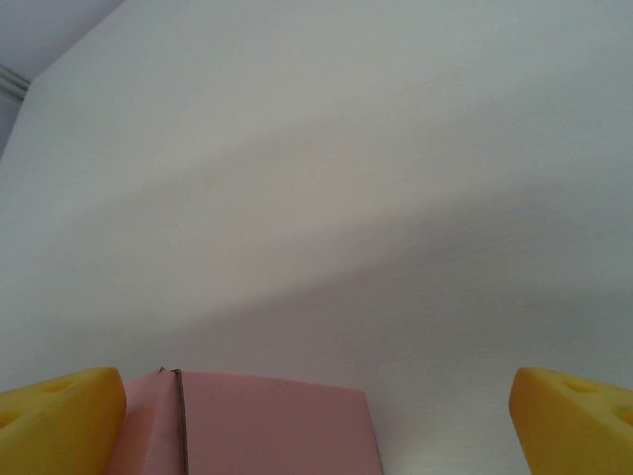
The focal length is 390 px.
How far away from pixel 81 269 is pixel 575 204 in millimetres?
372

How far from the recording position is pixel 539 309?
0.144m

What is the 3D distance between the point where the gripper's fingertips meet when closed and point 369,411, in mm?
84

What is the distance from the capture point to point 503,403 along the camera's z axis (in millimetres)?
140

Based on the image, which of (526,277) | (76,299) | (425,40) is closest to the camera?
(526,277)

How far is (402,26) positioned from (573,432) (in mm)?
227

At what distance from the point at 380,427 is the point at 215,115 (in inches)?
10.09

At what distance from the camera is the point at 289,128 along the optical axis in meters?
0.255

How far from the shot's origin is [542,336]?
14.1 cm

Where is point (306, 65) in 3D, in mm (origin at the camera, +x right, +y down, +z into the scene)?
(-8, -119, 267)

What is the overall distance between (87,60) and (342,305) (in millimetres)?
554

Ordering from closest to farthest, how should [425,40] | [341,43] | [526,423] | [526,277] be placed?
[526,423] < [526,277] < [425,40] < [341,43]

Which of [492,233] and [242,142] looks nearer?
[492,233]

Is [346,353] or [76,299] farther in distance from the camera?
[76,299]

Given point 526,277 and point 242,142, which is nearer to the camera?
point 526,277

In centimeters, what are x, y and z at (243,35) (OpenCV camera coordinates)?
(-6.3, -17.2, 32.7)

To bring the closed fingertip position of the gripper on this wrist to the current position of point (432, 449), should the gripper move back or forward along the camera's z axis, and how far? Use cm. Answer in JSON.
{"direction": "forward", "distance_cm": 5.3}

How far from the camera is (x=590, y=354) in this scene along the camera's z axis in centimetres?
13.1

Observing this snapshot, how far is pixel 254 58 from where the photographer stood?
305mm

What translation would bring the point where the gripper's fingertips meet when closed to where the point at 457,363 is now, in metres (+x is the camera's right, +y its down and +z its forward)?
(0.054, 0.015, 0.060)

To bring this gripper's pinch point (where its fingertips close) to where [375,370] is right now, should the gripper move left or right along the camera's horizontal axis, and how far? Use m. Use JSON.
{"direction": "right", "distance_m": 0.024}

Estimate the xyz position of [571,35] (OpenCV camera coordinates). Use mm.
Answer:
(114, -91, 172)

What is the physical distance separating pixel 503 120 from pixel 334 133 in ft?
0.308

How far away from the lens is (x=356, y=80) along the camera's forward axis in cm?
23.6

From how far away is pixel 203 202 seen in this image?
0.280 metres

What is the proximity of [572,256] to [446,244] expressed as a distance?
4.8 cm

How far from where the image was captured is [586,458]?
0.070 meters
